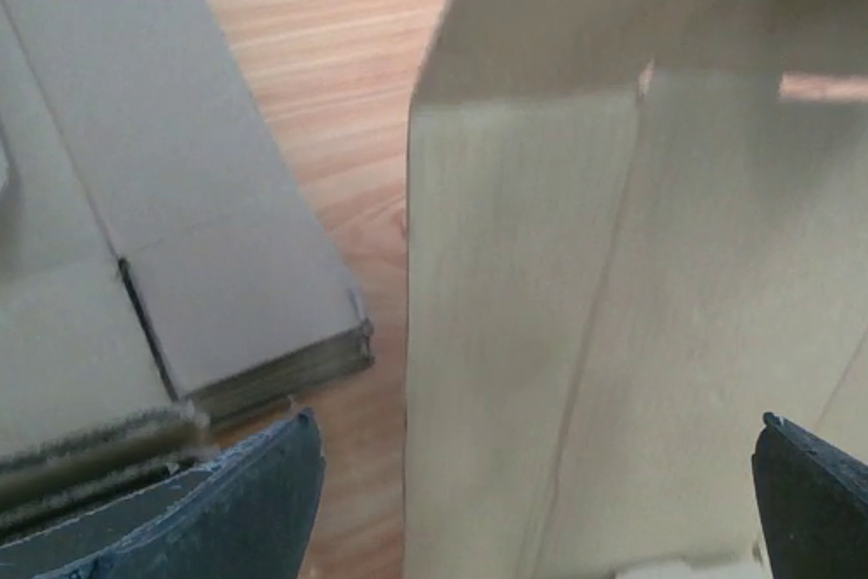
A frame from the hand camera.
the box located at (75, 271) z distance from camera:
20.5cm
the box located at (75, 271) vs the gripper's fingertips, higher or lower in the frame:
higher
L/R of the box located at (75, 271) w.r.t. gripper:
left
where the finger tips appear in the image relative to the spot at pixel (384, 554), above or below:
above
